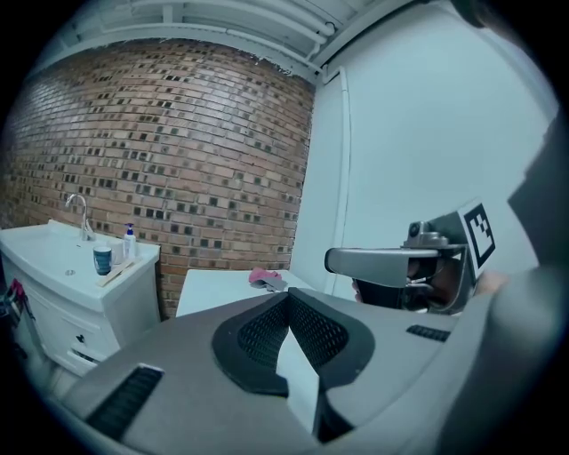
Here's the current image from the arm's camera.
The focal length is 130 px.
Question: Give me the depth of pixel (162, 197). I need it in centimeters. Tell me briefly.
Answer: Maybe 55.9 cm.

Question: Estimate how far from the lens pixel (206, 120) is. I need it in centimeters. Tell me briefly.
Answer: I'd estimate 61.2 cm.

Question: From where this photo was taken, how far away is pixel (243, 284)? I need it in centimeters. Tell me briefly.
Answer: Somewhere near 58.0 cm.

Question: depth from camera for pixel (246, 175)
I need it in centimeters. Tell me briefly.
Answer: Maybe 77.4 cm.

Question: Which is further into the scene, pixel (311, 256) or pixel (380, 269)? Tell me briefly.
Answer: Probably pixel (311, 256).

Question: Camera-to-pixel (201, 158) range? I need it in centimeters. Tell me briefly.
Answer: 63.7 cm from the camera.

